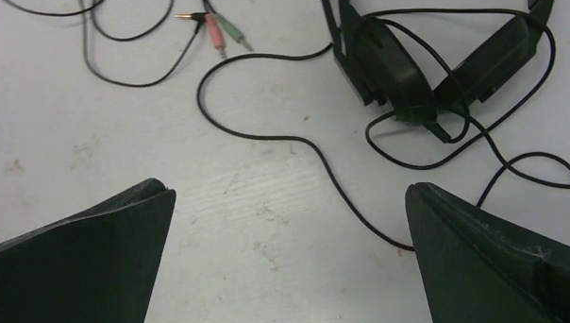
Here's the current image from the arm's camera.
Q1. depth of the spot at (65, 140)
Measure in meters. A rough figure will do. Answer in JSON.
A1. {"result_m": 0.38}

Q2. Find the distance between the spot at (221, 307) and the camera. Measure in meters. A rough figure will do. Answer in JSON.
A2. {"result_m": 0.34}

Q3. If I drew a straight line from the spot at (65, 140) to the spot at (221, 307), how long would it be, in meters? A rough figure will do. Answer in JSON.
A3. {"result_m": 0.21}

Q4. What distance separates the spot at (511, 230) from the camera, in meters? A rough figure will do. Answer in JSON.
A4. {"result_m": 0.09}

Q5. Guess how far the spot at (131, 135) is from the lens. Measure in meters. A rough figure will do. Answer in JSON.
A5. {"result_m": 0.37}

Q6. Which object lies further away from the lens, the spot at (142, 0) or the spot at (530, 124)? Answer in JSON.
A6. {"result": "spot at (142, 0)"}

